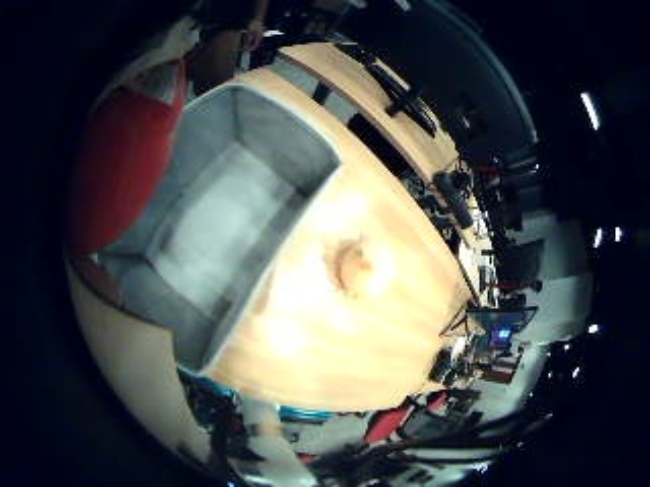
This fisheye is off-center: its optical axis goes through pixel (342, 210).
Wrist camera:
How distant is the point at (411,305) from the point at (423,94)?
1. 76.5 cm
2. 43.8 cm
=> 1. 76.5 cm
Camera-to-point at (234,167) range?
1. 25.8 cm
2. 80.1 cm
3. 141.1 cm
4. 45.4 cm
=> 1. 25.8 cm
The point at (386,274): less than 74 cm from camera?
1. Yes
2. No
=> 1. Yes
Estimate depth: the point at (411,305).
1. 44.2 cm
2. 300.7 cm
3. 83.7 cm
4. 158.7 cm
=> 1. 44.2 cm
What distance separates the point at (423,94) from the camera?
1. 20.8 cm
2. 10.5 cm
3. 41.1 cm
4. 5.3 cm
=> 3. 41.1 cm
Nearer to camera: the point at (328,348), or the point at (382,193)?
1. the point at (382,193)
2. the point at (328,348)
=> 2. the point at (328,348)
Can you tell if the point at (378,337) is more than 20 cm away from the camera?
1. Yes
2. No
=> 1. Yes
